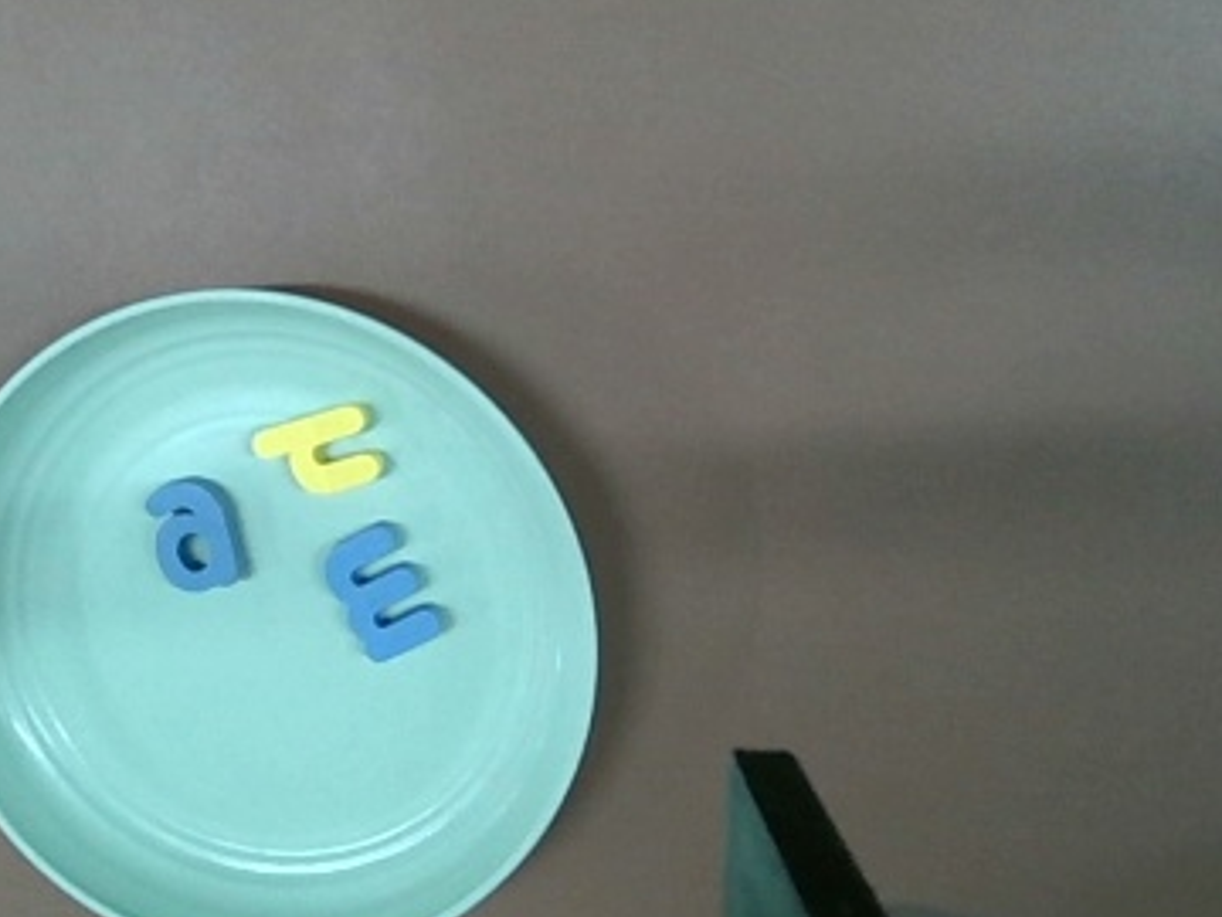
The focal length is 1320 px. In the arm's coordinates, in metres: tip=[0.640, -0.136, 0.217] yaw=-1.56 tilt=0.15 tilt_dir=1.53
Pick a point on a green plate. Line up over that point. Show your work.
Green plate: pixel (259, 793)
Where the gripper would land: (499, 478)
Offset right in the image ≈ -0.075 m
Offset up in the image ≈ -0.100 m
Image right, in the arm's axes = (cos(yaw), sin(yaw)) = (cos(-1.56), sin(-1.56)) = (0.011, -1.000)
Image up, in the arm's axes = (-sin(yaw), cos(yaw)) = (1.000, 0.011)
Move = offset right * image right + offset up * image up = -0.075 * (0.011, -1.000) + (-0.100) * (1.000, 0.011) = (-0.101, 0.074) m
New position = tip + move = (0.640, -0.136) + (-0.101, 0.074) = (0.539, -0.062) m
Length of the move = sqrt((-0.101)^2 + 0.074^2) = 0.125 m
Lined up to begin with (within 0.02 m)? 0.125 >= 0.02, so no
